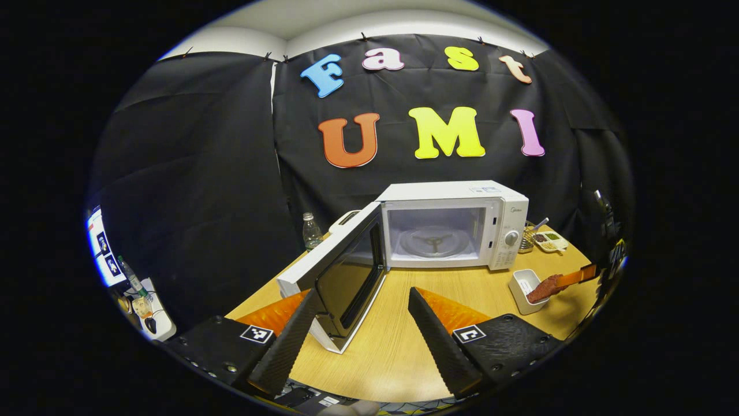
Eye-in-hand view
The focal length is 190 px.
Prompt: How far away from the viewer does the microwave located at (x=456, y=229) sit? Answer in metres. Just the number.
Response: 0.600

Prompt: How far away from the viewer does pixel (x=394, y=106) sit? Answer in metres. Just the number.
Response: 0.733

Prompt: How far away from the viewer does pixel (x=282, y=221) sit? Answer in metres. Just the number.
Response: 0.897

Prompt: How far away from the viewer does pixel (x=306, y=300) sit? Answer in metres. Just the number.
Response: 0.119

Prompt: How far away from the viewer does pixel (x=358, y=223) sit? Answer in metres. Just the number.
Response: 0.334

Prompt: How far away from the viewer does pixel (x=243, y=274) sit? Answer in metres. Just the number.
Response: 0.744

